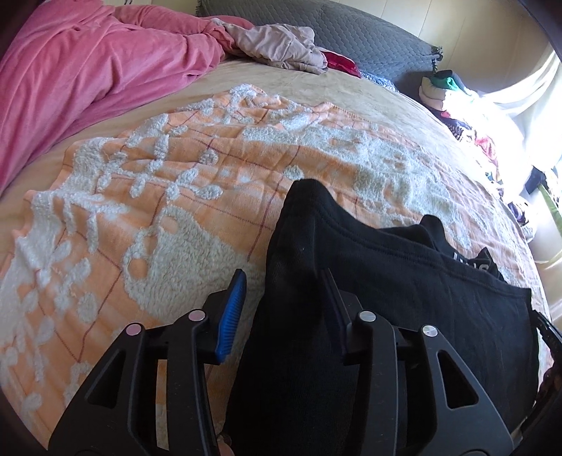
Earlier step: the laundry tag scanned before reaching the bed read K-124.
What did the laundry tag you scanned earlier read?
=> K-124
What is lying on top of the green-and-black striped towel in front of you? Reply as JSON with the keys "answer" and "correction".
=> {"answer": "a black garment", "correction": "The towel-like cloth is patterned in peach and white, not striped in green and black."}
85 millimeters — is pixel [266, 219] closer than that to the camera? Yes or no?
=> No.
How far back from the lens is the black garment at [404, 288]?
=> Approx. 134 millimeters.
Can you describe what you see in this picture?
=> My gripper is over a bed where clothing lies on a patterned cloth, with bunched bedding and a pile of folded fabrics further back.
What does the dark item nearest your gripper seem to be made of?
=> Soft fabric
